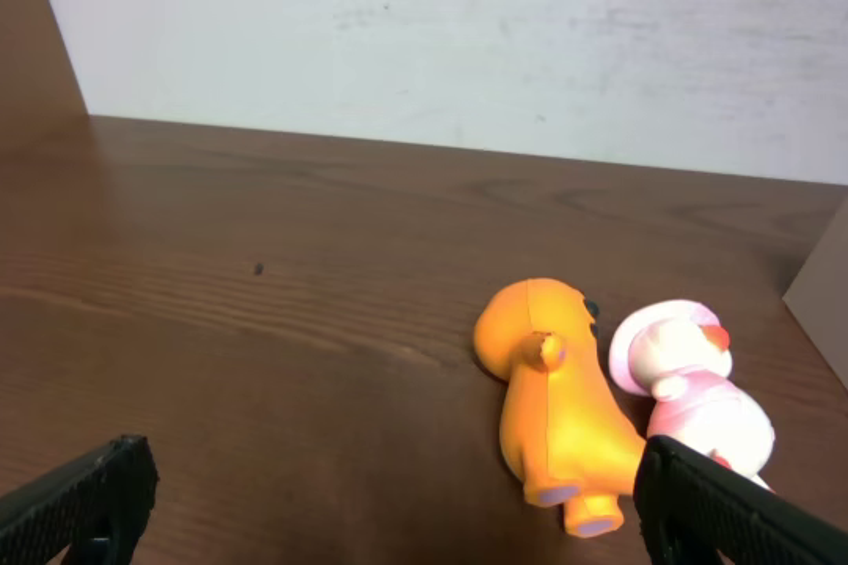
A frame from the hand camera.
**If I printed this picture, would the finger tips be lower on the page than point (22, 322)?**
yes

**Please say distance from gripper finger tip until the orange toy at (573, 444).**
156 mm

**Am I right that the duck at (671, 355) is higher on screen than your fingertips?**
yes

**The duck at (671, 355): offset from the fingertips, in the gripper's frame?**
156 mm to the right / 86 mm down / 163 mm forward

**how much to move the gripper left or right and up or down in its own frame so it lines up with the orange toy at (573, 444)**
82 mm to the right / 89 mm down

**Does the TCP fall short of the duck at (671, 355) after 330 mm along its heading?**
no

